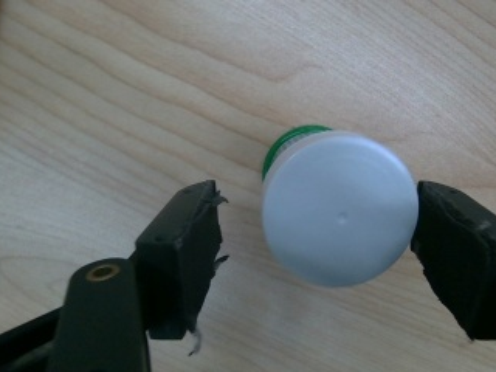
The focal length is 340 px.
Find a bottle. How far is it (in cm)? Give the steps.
Location: (337, 205)
Endpoints: (340, 130), (340, 285)
Size in pixels = 285 - 130 = 155 px
Actual size ~ 4.1 cm
Distance from the camera = focal length * actual size / size in pixels = 340 * 4.1 / 155 = 9.0 cm
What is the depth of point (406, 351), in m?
0.16
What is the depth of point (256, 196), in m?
0.14
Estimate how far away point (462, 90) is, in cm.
13.2
